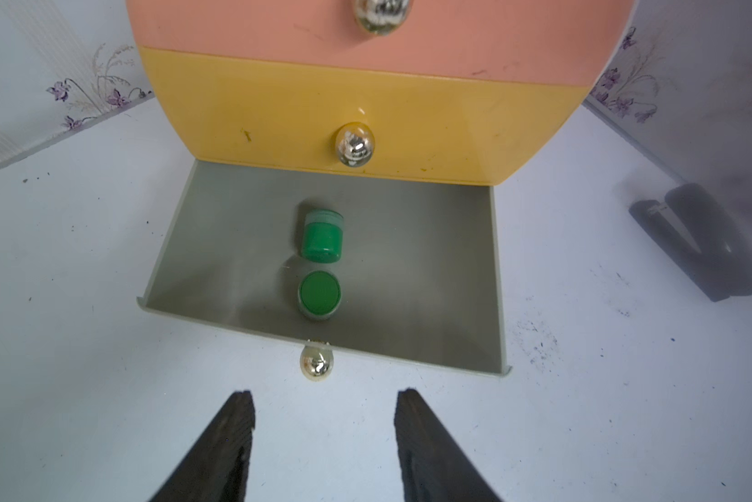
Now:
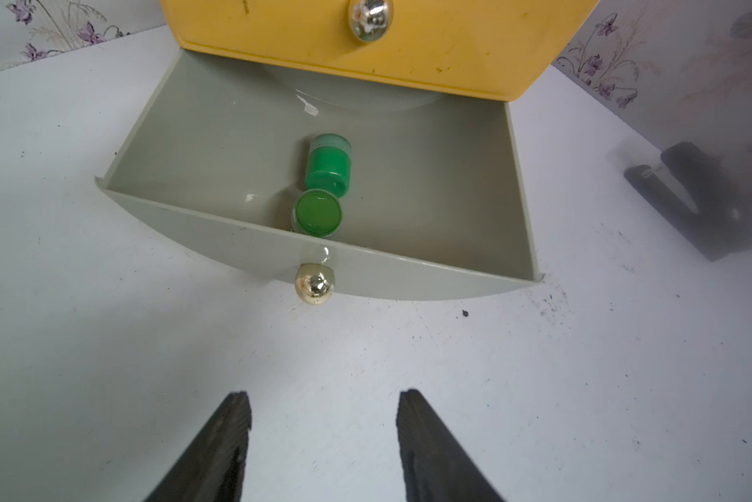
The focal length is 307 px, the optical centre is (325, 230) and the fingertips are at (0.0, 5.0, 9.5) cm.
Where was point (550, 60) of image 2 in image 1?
[527, 159]
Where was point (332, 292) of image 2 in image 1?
[331, 372]
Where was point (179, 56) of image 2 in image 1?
[195, 166]
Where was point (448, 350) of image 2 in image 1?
[440, 399]
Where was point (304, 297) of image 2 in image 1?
[307, 375]
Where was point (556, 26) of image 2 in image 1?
[529, 139]
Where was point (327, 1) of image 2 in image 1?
[318, 130]
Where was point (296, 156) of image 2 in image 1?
[295, 221]
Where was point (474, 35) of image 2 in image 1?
[451, 149]
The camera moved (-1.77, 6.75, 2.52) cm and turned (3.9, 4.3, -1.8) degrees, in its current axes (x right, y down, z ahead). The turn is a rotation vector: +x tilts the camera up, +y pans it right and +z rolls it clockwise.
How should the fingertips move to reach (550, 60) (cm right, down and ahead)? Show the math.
Same point in image 1: (527, 159)
Lens distortion: small
Corrected for the turn = (527, 159) rotated by (-3.9, -4.3, 1.8) degrees = (495, 189)
Disparity in y = 189 - 60 = 129 px
Pixels from centre = 189 - 230 = -41 px
Depth = (focal length * move down - pixels from centre * move ahead) / disparity = (307 * 6.75 - (-41) * 2.52) / 129 = (2072.25 - (-103.32)) / 129 = 2175.57 / 129 = 16.9 cm
Right of the camera ~ 12.5 cm
Down from the camera ~ -8.8 cm
Offset = (right, down, depth) - fingertips = (12.5, -8.8, 16.9) - (0.0, 5.0, 9.5) = (12.5, -13.8, 7.4) cm
Between the fingers? no
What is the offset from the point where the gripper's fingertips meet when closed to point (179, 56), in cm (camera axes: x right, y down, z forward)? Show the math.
Same point in image 1: (195, 166)
Lens distortion: small
Corrected for the turn = (195, 166) rotated by (-3.9, -4.3, 1.8) degrees = (171, 181)
Disparity in y = 181 - 56 = 125 px
Pixels from centre = 181 - 230 = -49 px
Depth = (focal length * move down - pixels from centre * move ahead) / disparity = (307 * 6.75 - (-49) * 2.52) / 125 = (2072.25 - (-123.48)) / 125 = 2195.73 / 125 = 17.6 cm
Right of the camera ~ -8.4 cm
Down from the camera ~ -9.4 cm
Offset = (right, down, depth) - fingertips = (-8.4, -9.4, 17.6) - (0.0, 5.0, 9.5) = (-8.4, -14.4, 8.1) cm
Between the fingers? no
